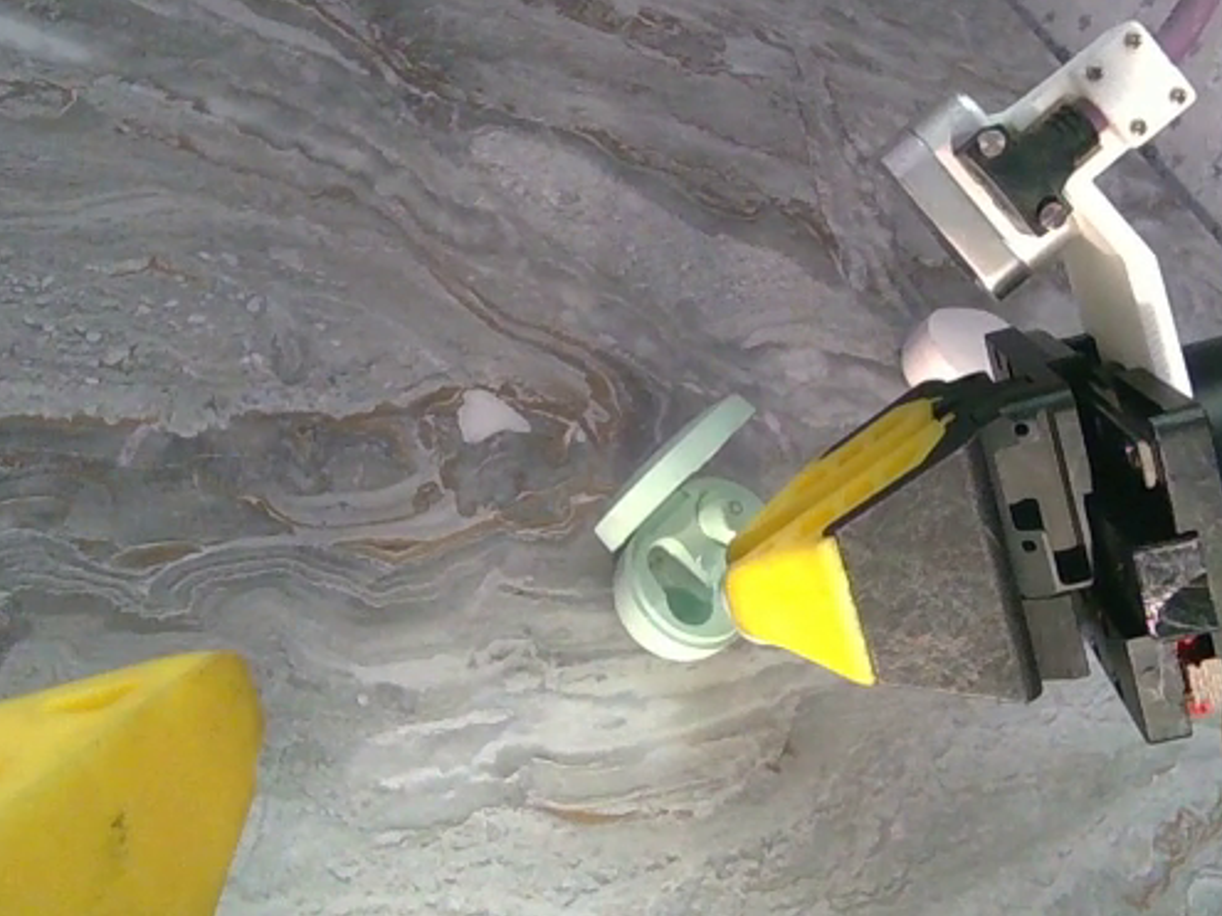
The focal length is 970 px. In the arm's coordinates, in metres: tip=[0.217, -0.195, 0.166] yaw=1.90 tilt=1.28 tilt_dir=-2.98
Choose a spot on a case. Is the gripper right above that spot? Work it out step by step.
Case: at (675, 581)
Going straight down, the gripper lands: below the picture
Error right in the picture ≈ 0.055 m
Error up in the picture ≈ 0.097 m
Picture right, in the arm's axes = (cos(yaw), sin(yaw)) = (cos(1.90), sin(1.90)) = (-0.323, 0.946)
Picture up, in the arm's axes = (-sin(yaw), cos(yaw)) = (-0.946, -0.323)
Move = error right * picture right + error up * picture up = 0.055 * (-0.323, 0.946) + 0.097 * (-0.946, -0.323) = (-0.110, 0.021) m
Goal = tip + move = (0.217, -0.195) + (-0.110, 0.021) = (0.107, -0.174) m
Distance to move = sqrt((-0.110)^2 + 0.021^2) = 0.112 m
Lined up (within 0.02 m)? 0.112 >= 0.02, so no
